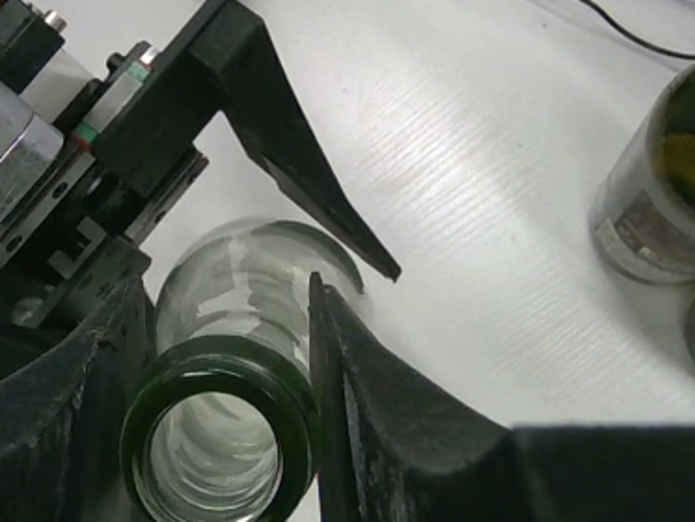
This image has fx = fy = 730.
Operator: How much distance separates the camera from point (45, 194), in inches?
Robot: I'd estimate 7.8 inches.
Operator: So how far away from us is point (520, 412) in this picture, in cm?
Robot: Around 45.7 centimeters.
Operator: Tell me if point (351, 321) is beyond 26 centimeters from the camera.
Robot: No.
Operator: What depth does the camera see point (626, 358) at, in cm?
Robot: 45.0 centimeters from the camera.
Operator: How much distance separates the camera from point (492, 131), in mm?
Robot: That's 481 millimeters.
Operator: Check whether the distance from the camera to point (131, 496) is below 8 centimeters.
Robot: No.
